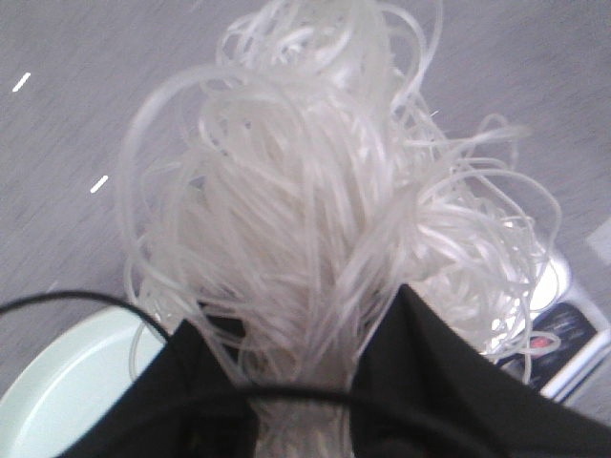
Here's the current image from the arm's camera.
[request] Let me know the depth of the point at (x=220, y=131).
[A] 12.6 centimetres
[B] 35.1 centimetres
[C] 21.0 centimetres
[D] 7.5 centimetres
[reply] A
[request] What's the depth to the point at (x=105, y=437)?
[A] 1.0 centimetres
[B] 1.9 centimetres
[C] 3.6 centimetres
[D] 6.7 centimetres
[reply] D
[request] Are the camera and the point at (x=377, y=320) separated by more than 4.3 centimetres?
[A] Yes
[B] No
[reply] A
[request] What's the distance to the point at (x=170, y=352) from the camera position?
[A] 0.9 centimetres
[B] 2.0 centimetres
[C] 8.9 centimetres
[D] 4.2 centimetres
[reply] C
[request] depth check: the point at (x=4, y=328) vs the point at (x=186, y=215), which is farther
[A] the point at (x=4, y=328)
[B] the point at (x=186, y=215)
[reply] A
[request] distance from camera to the point at (x=546, y=414)?
[A] 3.0 centimetres
[B] 4.4 centimetres
[C] 6.6 centimetres
[D] 2.0 centimetres
[reply] C
[request] Could you tell me how far apart the point at (x=105, y=437) and the point at (x=170, y=352) really are?
[A] 1.1 centimetres
[B] 4.7 centimetres
[C] 2.3 centimetres
[reply] C
